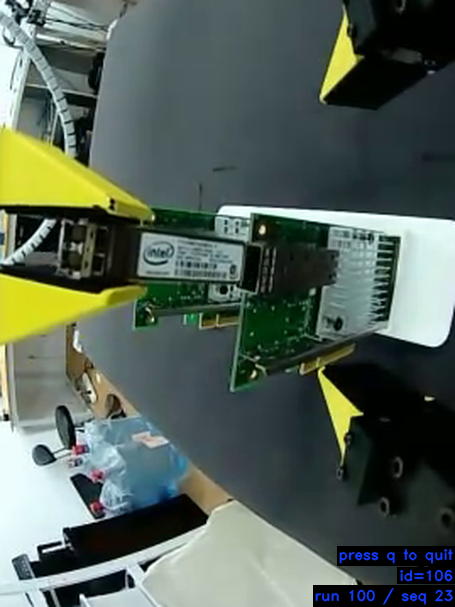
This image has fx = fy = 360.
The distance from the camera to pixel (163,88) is 16.4 inches.
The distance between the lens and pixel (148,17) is 17.3 inches.
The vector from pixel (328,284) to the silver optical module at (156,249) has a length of 2.9 inches.
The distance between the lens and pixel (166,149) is 16.5 inches.
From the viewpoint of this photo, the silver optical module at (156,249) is 4.1 inches away.
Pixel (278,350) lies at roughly 5.4 inches from the camera.
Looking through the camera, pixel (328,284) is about 5.6 inches away.
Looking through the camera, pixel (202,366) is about 15.5 inches away.
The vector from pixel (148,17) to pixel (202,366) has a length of 21.7 inches.
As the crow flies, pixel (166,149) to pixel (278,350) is 14.4 inches.
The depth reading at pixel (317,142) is 10.2 inches.
